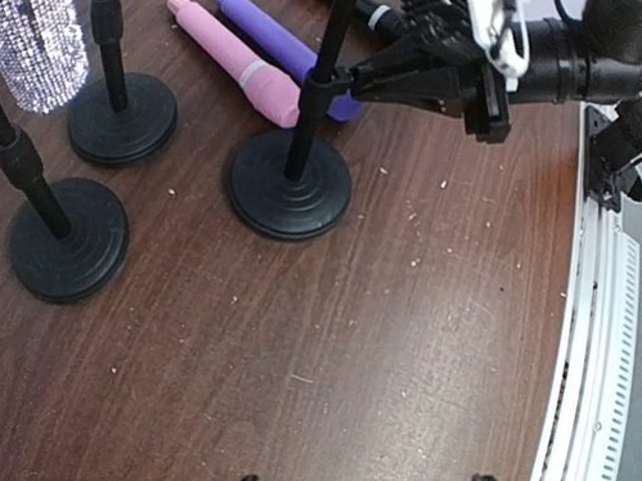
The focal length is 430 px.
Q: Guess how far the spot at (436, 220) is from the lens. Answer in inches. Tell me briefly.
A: I'd estimate 16.7 inches.
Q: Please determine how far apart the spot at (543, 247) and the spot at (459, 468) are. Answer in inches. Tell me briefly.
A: Somewhere around 10.4 inches.
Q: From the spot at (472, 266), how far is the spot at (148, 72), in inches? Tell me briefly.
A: The distance is about 15.4 inches.
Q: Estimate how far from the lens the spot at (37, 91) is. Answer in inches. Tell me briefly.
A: It's roughly 5.8 inches from the lens.
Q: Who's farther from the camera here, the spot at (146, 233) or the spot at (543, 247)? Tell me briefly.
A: The spot at (543, 247) is the more distant one.
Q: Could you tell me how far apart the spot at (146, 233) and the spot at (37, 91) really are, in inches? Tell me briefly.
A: ~8.3 inches
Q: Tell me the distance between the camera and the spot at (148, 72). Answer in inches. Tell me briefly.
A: About 16.4 inches.
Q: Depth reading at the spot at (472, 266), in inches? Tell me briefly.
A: Looks like 16.2 inches.
